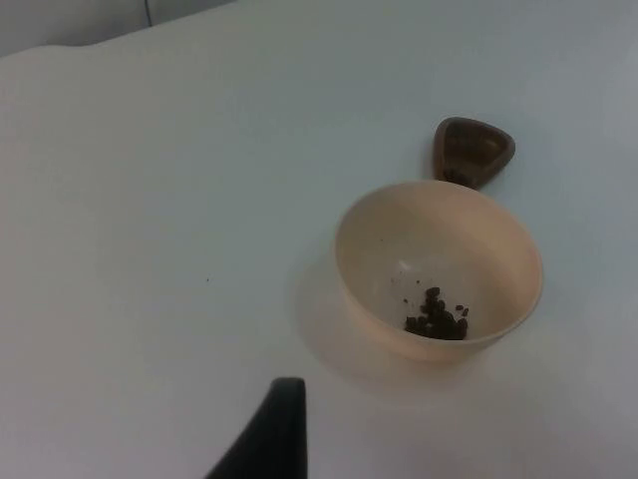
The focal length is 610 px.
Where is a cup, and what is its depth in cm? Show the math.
Pixel: (474, 150)
Endpoints: (433, 143), (508, 163)
Size in the image = sqrt((508 - 433)^2 + (163 - 143)^2) = 78 px
True size: about 7.2 cm
Distance from the camera = focal length * true size / size in the image = 610 * 7.2 / 78 = 56.3 cm
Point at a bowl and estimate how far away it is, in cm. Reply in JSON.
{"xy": [439, 259], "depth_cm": 50.0}
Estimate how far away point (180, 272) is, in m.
0.487
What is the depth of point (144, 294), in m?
0.472
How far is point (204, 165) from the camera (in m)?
0.571
